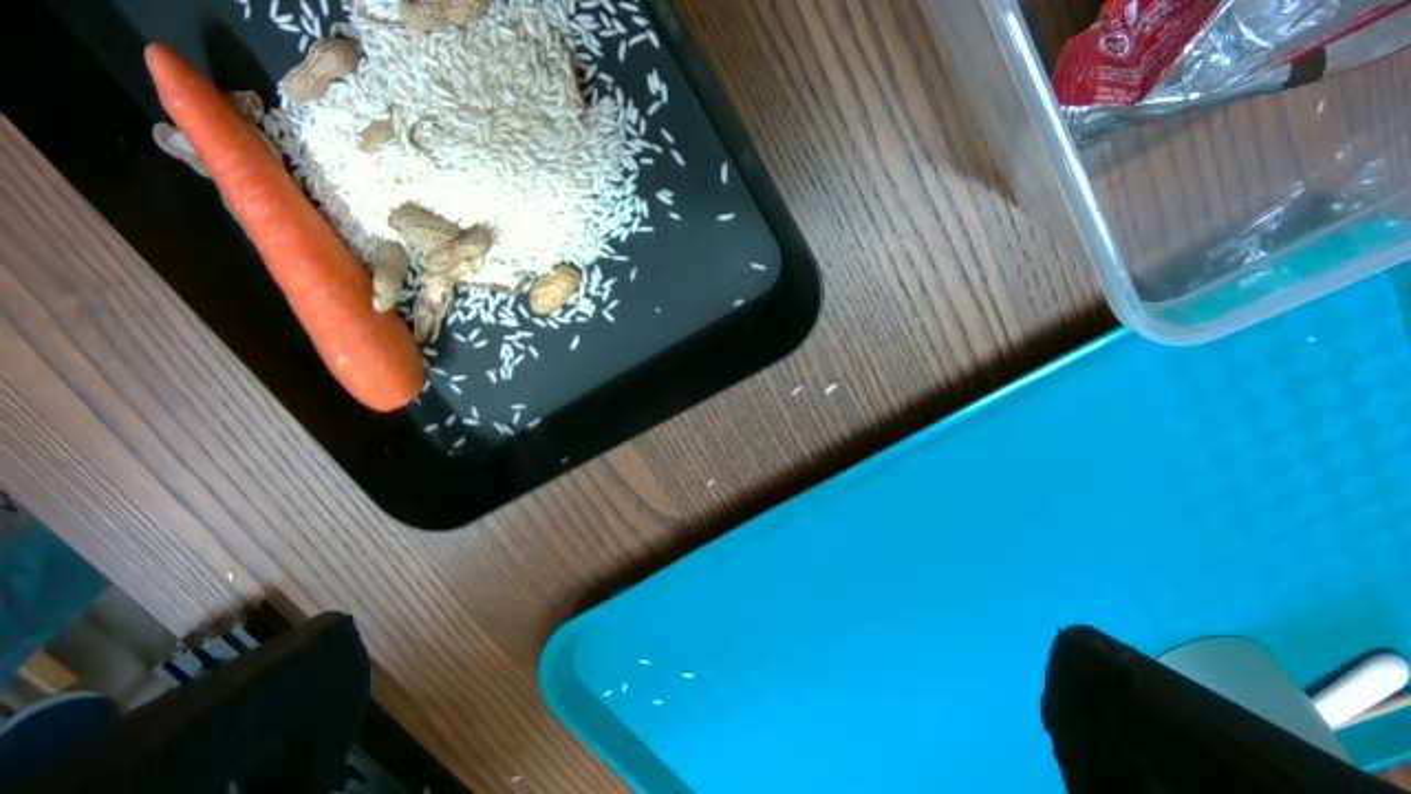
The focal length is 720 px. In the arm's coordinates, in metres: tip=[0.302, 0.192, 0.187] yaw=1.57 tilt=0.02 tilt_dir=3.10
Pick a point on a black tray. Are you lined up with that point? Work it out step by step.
Black tray: pixel (728, 263)
Going straight down, the gripper lands at: (706, 269)
Gap right in the image ≈ 0.008 m
Gap up in the image ≈ 0.002 m
Image right, in the arm's axes = (cos(yaw), sin(yaw)) = (cos(1.57), sin(1.57)) = (0.001, 1.000)
Image up, in the arm's axes = (-sin(yaw), cos(yaw)) = (-1.000, 0.001)
Move = gap right × image right + gap up × image up = 0.008 × (0.001, 1.000) + 0.002 × (-1.000, 0.001) = (-0.002, 0.008) m
Goal = tip + move = (0.302, 0.192) + (-0.002, 0.008) = (0.300, 0.200) m
Distance to move = √((-0.002)² + 0.008²) = 0.008 m
Lined up (within 0.02 m)? 0.008 < 0.02, so yes
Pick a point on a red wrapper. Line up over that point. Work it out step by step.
Red wrapper: pixel (1136, 45)
Going straight down, the gripper lands at: (706, 269)
Gap right in the image ≈ 0.118 m
Gap up in the image ≈ 0.077 m
Image right, in the arm's axes = (cos(yaw), sin(yaw)) = (cos(1.57), sin(1.57)) = (0.001, 1.000)
Image up, in the arm's axes = (-sin(yaw), cos(yaw)) = (-1.000, 0.001)
Move = gap right × image right + gap up × image up = 0.118 × (0.001, 1.000) + 0.077 × (-1.000, 0.001) = (-0.077, 0.118) m
Goal = tip + move = (0.302, 0.192) + (-0.077, 0.118) = (0.225, 0.310) m
Distance to move = √((-0.077)² + 0.118²) = 0.141 m
Lined up already (within 0.02 m)? 0.141 ≥ 0.02, so no
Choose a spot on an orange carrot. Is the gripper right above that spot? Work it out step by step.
Orange carrot: pixel (289, 232)
Going straight down, the gripper lands at: (706, 269)
Gap right in the image ≈ -0.143 m
Gap up in the image ≈ 0.017 m
Image right, in the arm's axes = (cos(yaw), sin(yaw)) = (cos(1.57), sin(1.57)) = (0.001, 1.000)
Image up, in the arm's axes = (-sin(yaw), cos(yaw)) = (-1.000, 0.001)
Move = gap right × image right + gap up × image up = -0.143 × (0.001, 1.000) + 0.017 × (-1.000, 0.001) = (-0.017, -0.143) m
Goal = tip + move = (0.302, 0.192) + (-0.017, -0.143) = (0.285, 0.049) m
Distance to move = √((-0.017)² + (-0.143)²) = 0.144 m
Lined up (within 0.02 m)? 0.144 ≥ 0.02, so no
